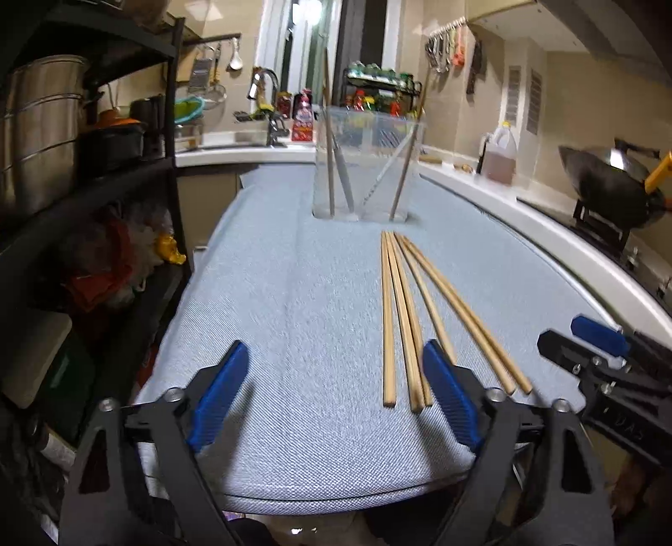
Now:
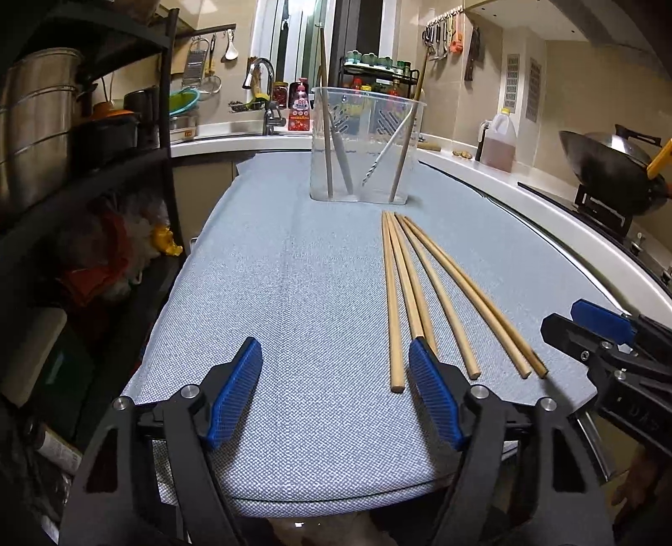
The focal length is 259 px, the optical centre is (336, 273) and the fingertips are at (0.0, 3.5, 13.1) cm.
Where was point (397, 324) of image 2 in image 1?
[392, 344]
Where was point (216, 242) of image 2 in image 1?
[222, 257]
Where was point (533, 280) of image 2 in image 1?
[526, 299]
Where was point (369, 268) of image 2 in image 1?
[368, 289]
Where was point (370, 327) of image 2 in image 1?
[366, 347]
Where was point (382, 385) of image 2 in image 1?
[375, 400]
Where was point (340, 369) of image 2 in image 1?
[338, 386]
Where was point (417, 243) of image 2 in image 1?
[414, 265]
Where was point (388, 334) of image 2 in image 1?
[383, 354]
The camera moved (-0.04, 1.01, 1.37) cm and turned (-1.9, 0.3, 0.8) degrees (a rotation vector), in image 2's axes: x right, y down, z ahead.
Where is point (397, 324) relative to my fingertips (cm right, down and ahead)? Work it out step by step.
In image 1: (392, 344)
Lens distortion: too large to triangulate
Estimated depth ≈ 14.9 cm
Right of the camera = (x − centre x) × depth / focal length = (397 − 336) × 14.9 / 259 = 3.5 cm
Down from the camera = (y − centre y) × depth / focal length = (324 − 273) × 14.9 / 259 = 2.9 cm
From the fingertips = (right, down, depth) − fingertips = (3.5, 2.9, 14.9) − (0.0, 3.5, 13.1) = (3.5, -0.6, 1.8) cm
Between the fingers? no
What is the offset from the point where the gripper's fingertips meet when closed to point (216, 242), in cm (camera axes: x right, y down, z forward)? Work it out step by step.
In image 1: (222, 257)
Lens distortion: too large to triangulate
Estimated depth ≈ 22.0 cm
Right of the camera ≈ -11.0 cm
Down from the camera ≈ -2.9 cm
From the fingertips = (right, down, depth) − fingertips = (-11.0, -2.9, 22.0) − (0.0, 3.5, 13.1) = (-11.0, -6.4, 8.9) cm
Between the fingers? no
